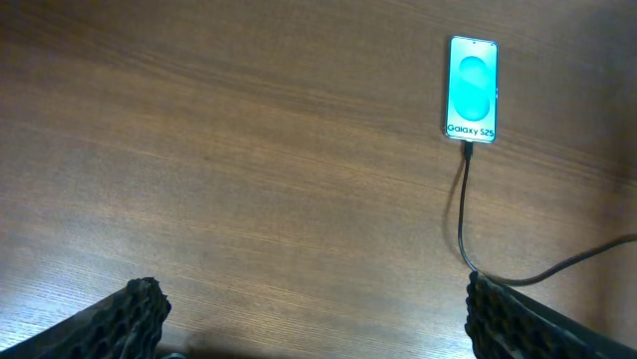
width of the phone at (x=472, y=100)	0.069 m
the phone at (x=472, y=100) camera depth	0.438 m
